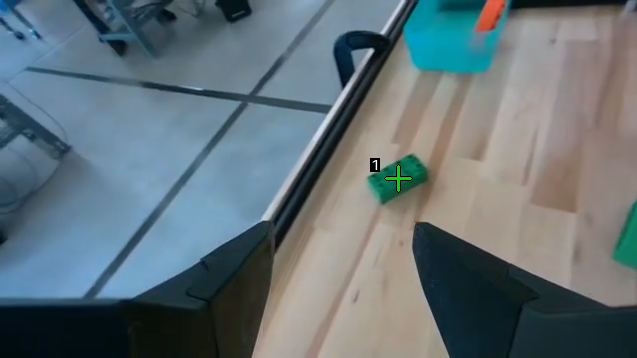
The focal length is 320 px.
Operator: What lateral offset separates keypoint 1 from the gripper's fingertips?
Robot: Approximately 77 mm to the right.
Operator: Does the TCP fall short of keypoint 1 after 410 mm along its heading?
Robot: nope
